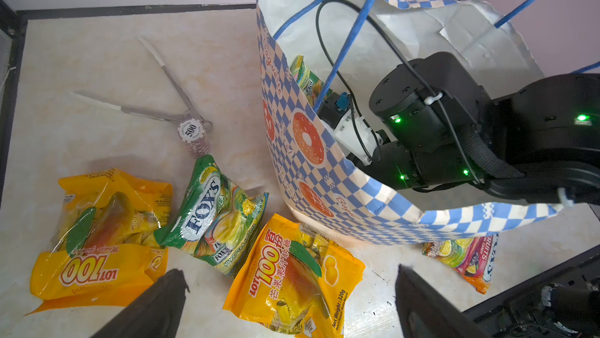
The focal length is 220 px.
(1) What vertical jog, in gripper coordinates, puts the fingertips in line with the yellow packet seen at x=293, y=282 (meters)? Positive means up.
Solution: -0.179
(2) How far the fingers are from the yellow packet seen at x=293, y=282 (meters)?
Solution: 0.220
